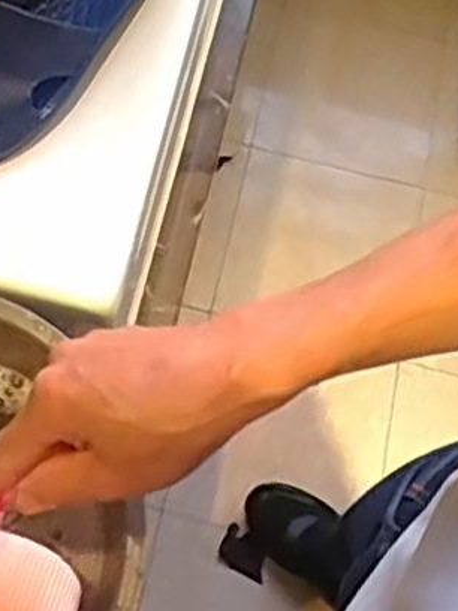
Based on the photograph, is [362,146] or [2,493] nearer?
[2,493]

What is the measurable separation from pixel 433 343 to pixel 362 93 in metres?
1.268

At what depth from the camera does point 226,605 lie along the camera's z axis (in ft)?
4.325

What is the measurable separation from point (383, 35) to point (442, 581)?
1327mm

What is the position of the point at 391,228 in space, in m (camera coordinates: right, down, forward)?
(0.266, -0.129, 1.508)

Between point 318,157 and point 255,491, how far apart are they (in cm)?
53.8

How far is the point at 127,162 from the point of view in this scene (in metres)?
0.673

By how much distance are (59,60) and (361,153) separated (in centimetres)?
93.4

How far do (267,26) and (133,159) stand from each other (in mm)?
988

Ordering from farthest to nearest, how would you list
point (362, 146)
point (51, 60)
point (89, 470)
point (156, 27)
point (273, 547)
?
point (362, 146) → point (273, 547) → point (156, 27) → point (51, 60) → point (89, 470)

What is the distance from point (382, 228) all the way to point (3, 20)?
987 mm

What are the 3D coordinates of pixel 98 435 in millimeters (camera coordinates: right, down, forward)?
(-59, 56, 417)

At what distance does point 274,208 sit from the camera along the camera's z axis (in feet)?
4.968

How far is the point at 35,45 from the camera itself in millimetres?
636

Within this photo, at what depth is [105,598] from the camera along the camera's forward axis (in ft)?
1.979

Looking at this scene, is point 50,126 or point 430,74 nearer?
point 50,126

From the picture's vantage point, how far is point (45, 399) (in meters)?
0.423

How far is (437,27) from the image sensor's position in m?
1.580

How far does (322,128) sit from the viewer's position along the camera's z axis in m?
1.536

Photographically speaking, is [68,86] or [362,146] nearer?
[68,86]

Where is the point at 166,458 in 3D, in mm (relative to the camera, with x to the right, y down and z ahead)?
(-27, 65, 408)

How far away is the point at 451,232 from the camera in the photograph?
43.0 centimetres

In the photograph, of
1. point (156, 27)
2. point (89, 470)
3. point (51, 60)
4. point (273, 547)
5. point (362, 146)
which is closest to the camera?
point (89, 470)
